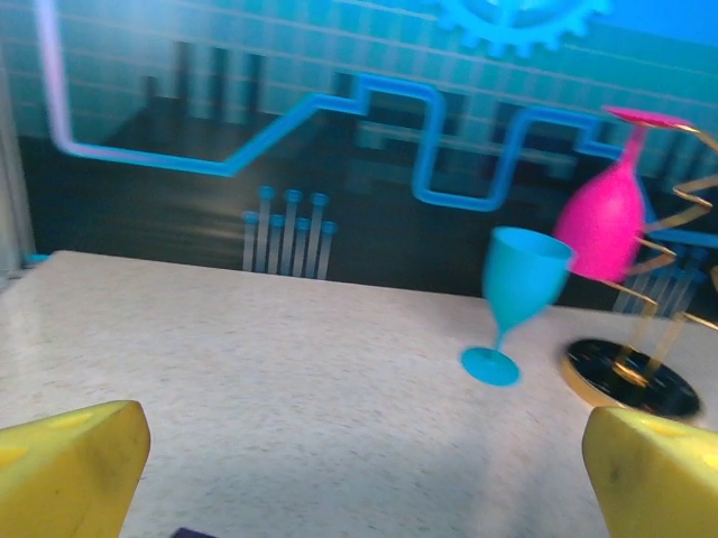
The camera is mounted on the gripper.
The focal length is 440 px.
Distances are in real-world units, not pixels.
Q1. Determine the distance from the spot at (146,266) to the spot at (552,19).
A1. distance from the spot at (146,266) to the spot at (552,19) is roughly 62.7cm

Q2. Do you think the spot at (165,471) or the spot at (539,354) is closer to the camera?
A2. Between the spot at (165,471) and the spot at (539,354), the one more in the foreground is the spot at (165,471).

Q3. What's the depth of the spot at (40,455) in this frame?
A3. The depth at the spot at (40,455) is 6.9cm.

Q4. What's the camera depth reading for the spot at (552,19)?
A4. Relative to the camera, the spot at (552,19) sits at a depth of 53.5cm.

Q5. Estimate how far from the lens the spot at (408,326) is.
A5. The distance from the camera to the spot at (408,326) comes out to 58.8cm.

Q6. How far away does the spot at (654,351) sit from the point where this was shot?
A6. The distance from the camera to the spot at (654,351) is 63.8cm.

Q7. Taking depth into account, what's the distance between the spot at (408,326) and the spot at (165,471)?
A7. The spot at (408,326) and the spot at (165,471) sit about 34.2cm from each other.

